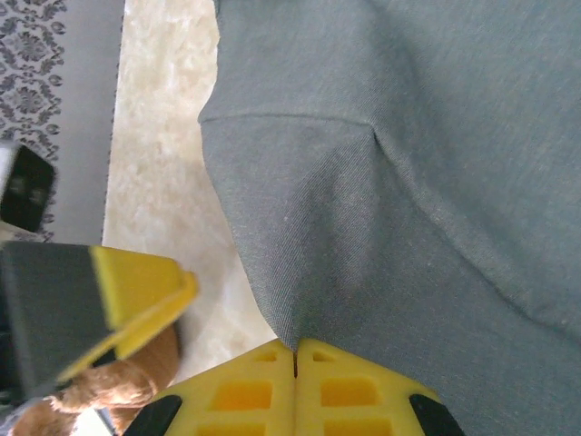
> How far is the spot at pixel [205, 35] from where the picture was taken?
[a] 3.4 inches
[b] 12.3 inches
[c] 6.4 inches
b
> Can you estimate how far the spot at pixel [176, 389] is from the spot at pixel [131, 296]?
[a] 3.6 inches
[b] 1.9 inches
a
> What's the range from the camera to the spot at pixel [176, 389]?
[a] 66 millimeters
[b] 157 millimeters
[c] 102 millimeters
a
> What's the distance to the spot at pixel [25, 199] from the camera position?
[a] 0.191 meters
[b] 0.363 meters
a
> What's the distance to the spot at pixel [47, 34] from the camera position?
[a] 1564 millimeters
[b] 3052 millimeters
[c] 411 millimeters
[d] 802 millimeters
c
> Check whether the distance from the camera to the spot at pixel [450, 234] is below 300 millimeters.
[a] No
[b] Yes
b
